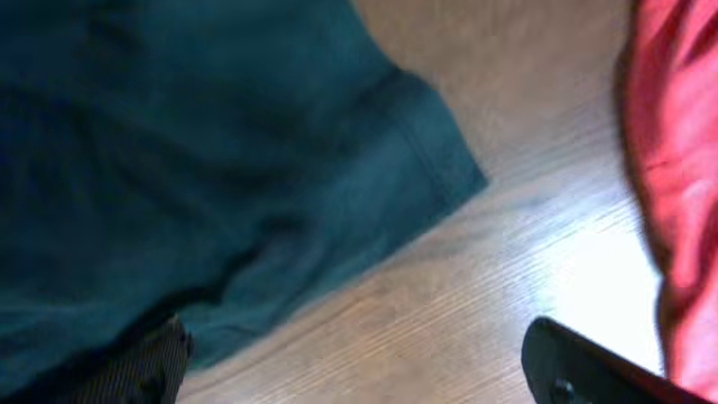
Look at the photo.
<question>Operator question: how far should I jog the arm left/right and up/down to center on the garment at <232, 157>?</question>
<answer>left by 6.7 cm, up by 1.1 cm</answer>
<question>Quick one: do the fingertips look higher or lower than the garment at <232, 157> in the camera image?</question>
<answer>lower</answer>
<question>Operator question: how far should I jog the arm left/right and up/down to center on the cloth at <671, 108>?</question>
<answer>right by 14.3 cm, up by 4.1 cm</answer>
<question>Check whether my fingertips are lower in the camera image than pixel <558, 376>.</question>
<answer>no</answer>
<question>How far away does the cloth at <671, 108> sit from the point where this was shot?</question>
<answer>16.4 cm</answer>
